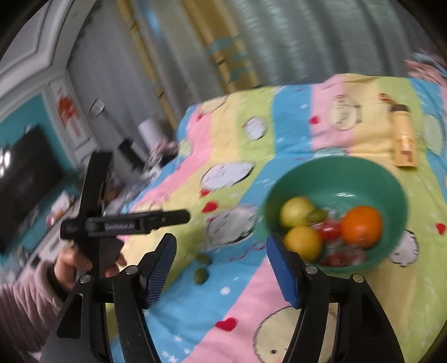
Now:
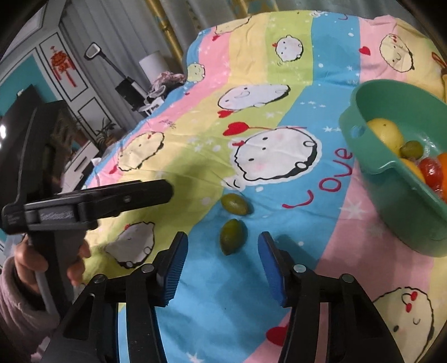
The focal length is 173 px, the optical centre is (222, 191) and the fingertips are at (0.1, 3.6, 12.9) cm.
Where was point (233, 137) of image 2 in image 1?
[207, 214]
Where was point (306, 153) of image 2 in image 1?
[249, 226]
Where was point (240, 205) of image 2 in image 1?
[206, 259]
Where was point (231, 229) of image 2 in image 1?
[199, 273]
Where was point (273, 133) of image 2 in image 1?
[232, 212]
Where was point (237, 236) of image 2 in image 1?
[202, 277]
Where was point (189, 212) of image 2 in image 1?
[179, 261]
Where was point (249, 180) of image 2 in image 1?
[213, 245]
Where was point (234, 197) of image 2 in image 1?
[203, 255]
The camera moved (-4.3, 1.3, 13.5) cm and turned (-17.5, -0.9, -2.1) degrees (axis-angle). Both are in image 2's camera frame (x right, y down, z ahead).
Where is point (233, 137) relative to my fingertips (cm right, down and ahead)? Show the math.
Same point in image 1: (207, 214)
Lens distortion: small
With the camera's turn undone = (207, 214) rotated by (17.5, 0.9, 2.1) degrees = (210, 160)
Parallax in x = 210 - 233 = -23 px
Pixels from centre = 210 - 222 = -12 px
Depth = (focal length · move right - pixels from centre · move ahead) / parallax = (173 · (-4.3) - (-12) · 13.5) / (-23) = (-743.9 - (-162)) / (-23) = -581.9 / (-23) = 25.3 cm
Right of the camera ≈ 1.8 cm
Down from the camera ≈ -8.1 cm
Offset = (right, down, depth) - fingertips = (1.8, -8.1, 25.3) - (0.1, 3.6, 12.9) = (1.7, -11.7, 12.4) cm
Between the fingers? no
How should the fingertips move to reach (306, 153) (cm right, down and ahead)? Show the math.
Same point in image 1: (249, 226)
Lens distortion: too large to triangulate
Estimated depth ≈ 18.0 cm
Right of the camera ≈ 9.8 cm
Down from the camera ≈ -4.3 cm
Offset = (right, down, depth) - fingertips = (9.8, -4.3, 18.0) - (0.1, 3.6, 12.9) = (9.7, -7.9, 5.1) cm
Between the fingers? no
